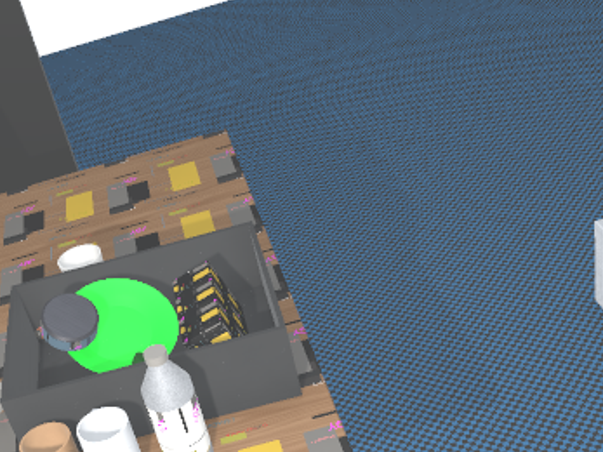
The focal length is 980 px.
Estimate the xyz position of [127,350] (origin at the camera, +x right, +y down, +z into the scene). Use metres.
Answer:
(-0.261, 0.186, 1.447)

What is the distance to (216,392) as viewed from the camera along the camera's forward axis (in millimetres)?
1337

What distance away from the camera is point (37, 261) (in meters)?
1.83

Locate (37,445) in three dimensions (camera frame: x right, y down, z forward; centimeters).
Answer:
(-36.0, 29.9, 128.8)

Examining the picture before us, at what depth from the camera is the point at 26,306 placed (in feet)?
5.08

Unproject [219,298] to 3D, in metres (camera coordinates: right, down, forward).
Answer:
(-0.119, 0.104, 1.416)

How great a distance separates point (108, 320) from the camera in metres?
1.48

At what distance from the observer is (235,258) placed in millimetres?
1582

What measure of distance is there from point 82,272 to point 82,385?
29.2 centimetres

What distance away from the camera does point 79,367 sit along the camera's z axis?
1.51m

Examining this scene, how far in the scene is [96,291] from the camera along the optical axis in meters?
1.49

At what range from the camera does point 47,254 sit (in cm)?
184.5

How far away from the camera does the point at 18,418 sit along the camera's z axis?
1.29m
